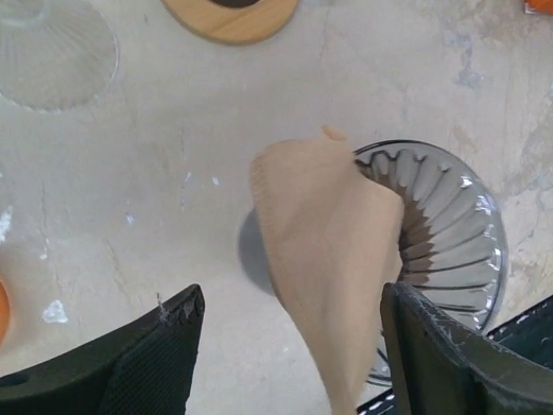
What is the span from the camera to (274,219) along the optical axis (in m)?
0.139

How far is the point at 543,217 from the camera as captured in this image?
1.501ft

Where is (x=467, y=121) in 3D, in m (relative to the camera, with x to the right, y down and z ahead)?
(0.191, -0.086, 0.439)

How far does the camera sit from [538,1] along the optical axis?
1.459 ft

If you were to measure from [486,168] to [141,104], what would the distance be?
1.075ft

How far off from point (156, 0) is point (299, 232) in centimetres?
29.8

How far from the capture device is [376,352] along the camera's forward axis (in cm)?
19.8

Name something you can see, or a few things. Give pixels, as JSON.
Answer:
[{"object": "clear glass cone", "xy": [44, 47]}]

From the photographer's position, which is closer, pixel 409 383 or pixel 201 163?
pixel 409 383

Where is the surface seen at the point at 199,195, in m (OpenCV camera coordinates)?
(-0.061, -0.009, 0.375)

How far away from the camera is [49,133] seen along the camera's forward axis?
352 mm

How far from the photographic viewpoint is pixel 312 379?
0.390 meters

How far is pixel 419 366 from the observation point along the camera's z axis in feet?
0.357

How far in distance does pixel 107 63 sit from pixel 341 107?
7.56 inches

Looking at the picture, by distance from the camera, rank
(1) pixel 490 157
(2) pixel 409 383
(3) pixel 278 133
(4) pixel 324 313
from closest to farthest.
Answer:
(2) pixel 409 383 < (4) pixel 324 313 < (3) pixel 278 133 < (1) pixel 490 157

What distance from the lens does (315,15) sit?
0.405 m

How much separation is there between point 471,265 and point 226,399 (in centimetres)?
24.1

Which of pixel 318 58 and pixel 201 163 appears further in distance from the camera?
pixel 318 58
